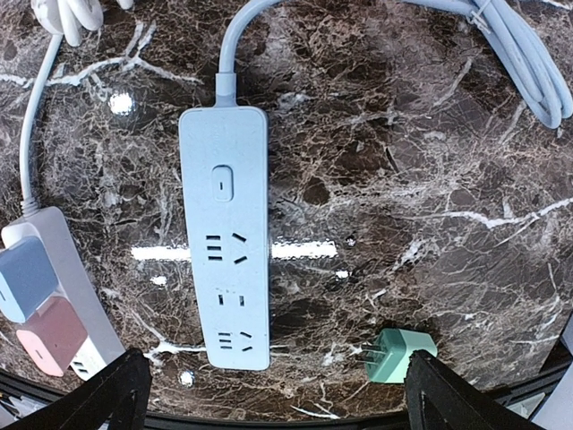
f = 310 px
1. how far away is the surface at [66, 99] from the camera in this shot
Roughly 159 millimeters
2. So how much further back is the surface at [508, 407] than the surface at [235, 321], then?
Roughly 91 millimeters
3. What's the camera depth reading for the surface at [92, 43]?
Roughly 146 millimeters
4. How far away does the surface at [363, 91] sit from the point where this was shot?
Roughly 157 millimeters
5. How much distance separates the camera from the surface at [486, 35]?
Roughly 128 millimeters
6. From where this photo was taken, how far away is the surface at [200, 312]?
Roughly 181 millimeters
